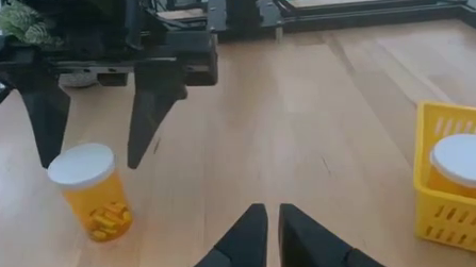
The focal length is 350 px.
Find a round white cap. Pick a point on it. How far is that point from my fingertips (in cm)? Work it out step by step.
Where the fingertips would meet: pixel (274, 225), depth ≈ 10.9 cm
Round white cap: pixel (83, 166), depth ≈ 23.7 cm
Forward = object depth - fingertip depth = 23.7 - 10.9 = 12.8 cm
Right of the fingertips ≈ -11.9 cm
Down from the fingertips ≈ -1.9 cm
Straight-line distance = sqrt(forward^2 + right^2 + down^2) = sqrt(12.8^2 + (-11.9)^2 + (-1.9)^2) = 17.6 cm
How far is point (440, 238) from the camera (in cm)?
24.0
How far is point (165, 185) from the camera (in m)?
0.314
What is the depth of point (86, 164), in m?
0.238
